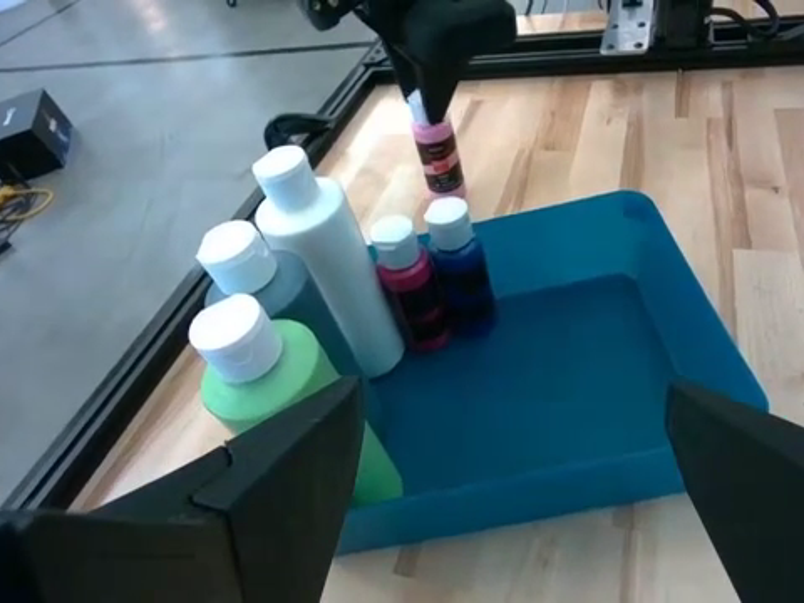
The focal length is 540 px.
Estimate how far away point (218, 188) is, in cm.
233.1
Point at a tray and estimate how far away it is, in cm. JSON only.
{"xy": [520, 424], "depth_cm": 33.3}
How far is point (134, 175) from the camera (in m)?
2.536
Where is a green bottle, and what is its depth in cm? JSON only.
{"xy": [267, 360], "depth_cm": 20.5}
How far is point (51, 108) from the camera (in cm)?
288.0
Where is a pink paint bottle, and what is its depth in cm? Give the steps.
Location: (404, 265)
Opposite edges: (385, 291), (434, 275)
Size in the image = sqrt((434 - 385)^2 + (291 - 275)^2) = 52 px
Physical size: about 3.2 cm
Depth = focal length * physical size / size in the image = 540 * 3.2 / 52 = 33.2 cm
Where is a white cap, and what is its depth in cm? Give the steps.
Location: (237, 342)
Opposite edges: (212, 305), (260, 376)
Size in the image = sqrt((260 - 212)^2 + (376 - 305)^2) = 86 px
Physical size: about 3.1 cm
Depth = focal length * physical size / size in the image = 540 * 3.1 / 86 = 19.5 cm
